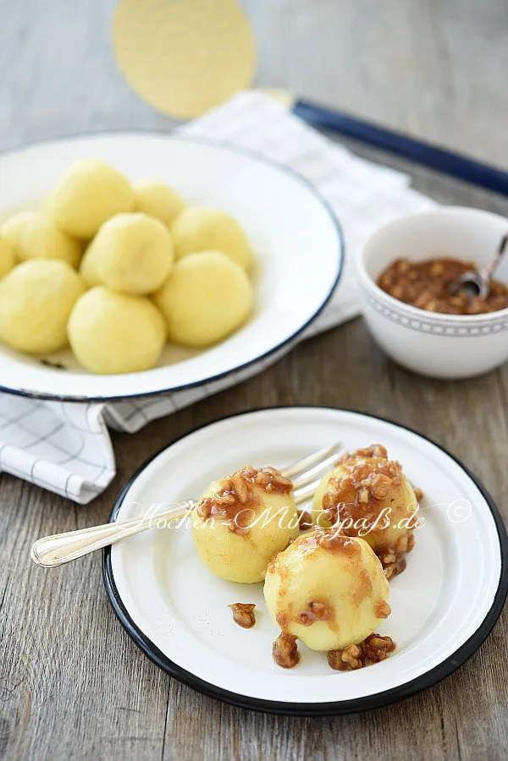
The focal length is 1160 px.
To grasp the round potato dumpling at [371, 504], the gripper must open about 66 millimetres.
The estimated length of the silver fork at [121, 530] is 174 millimetres.
